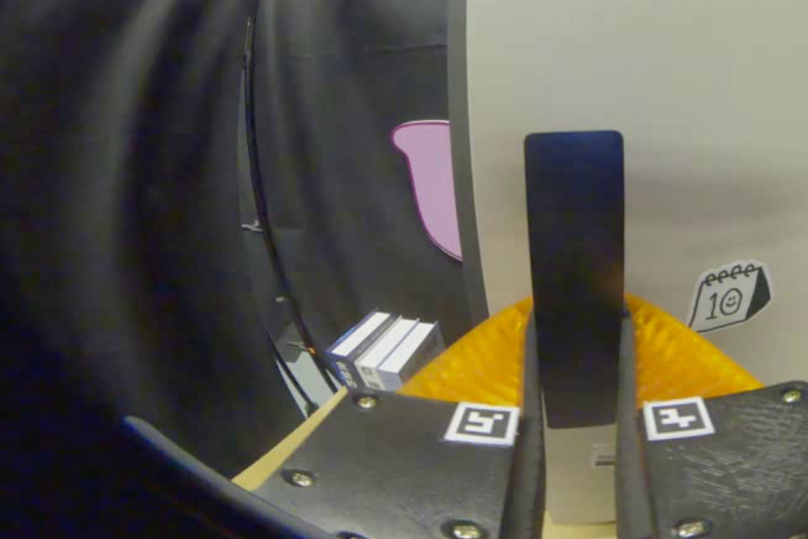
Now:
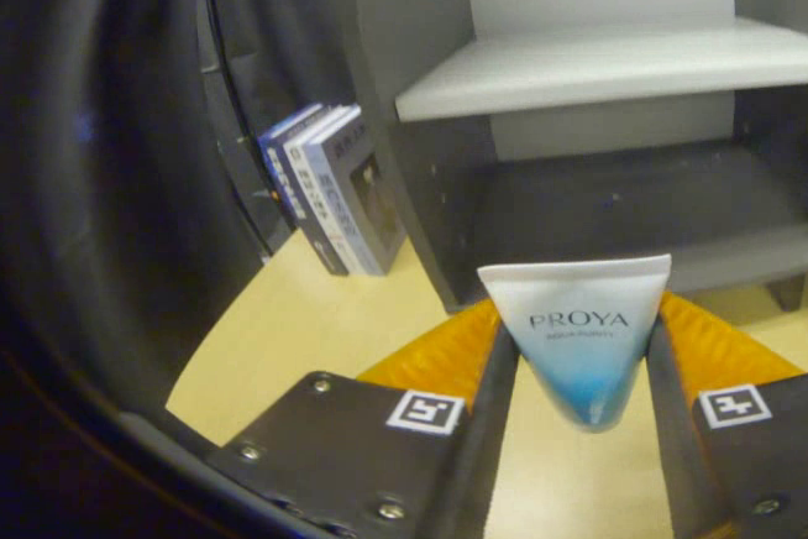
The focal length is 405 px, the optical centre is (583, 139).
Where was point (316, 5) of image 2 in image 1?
[373, 199]
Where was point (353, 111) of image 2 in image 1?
[426, 327]
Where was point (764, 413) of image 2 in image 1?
on the gripper
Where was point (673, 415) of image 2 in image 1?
on the gripper
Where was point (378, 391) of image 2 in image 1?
on the gripper
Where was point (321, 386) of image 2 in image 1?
on the gripper
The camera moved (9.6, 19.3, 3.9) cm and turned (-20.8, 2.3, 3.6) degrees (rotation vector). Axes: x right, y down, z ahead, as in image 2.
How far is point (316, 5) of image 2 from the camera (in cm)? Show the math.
Match in image 1: (373, 199)
Lens distortion: too large to triangulate
Depth: about 58.6 cm
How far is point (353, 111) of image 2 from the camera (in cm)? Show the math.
Match in image 1: (426, 327)
Lens distortion: too large to triangulate
Depth: about 53.1 cm
